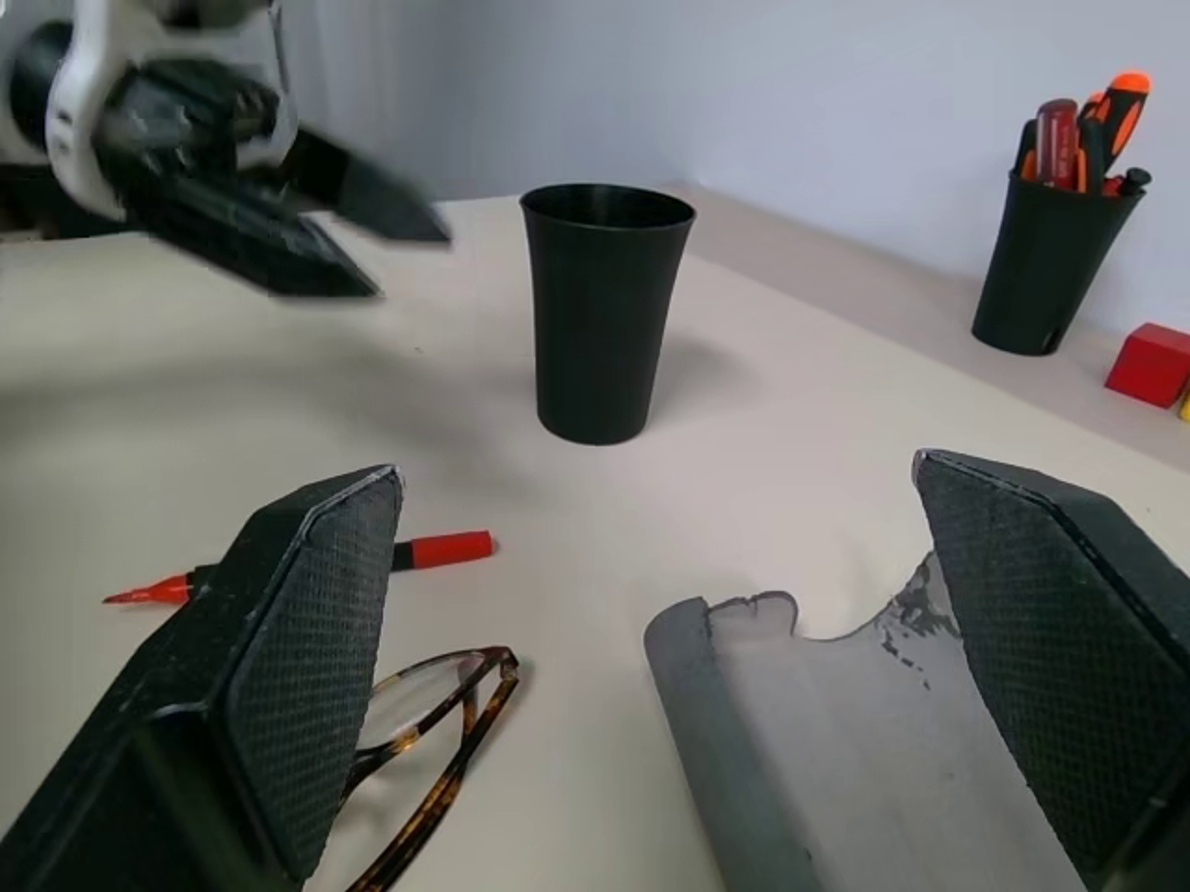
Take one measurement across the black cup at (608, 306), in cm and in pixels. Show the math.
Real size ≈ 13.0 cm
Endpoints: (608, 186), (608, 443)
Apparent size = 443 - 186 = 257 px
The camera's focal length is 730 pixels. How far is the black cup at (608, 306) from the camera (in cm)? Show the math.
Distance from the camera = focal length × real size / apparent size = 730 × 13.0 / 257 = 36.9 cm
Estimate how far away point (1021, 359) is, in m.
0.530
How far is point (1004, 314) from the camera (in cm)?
53.3
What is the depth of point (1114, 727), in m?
0.063
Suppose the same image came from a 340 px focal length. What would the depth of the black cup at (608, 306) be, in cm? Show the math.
Distance from the camera = focal length × real size / apparent size = 340 × 13.0 / 257 = 17.2 cm
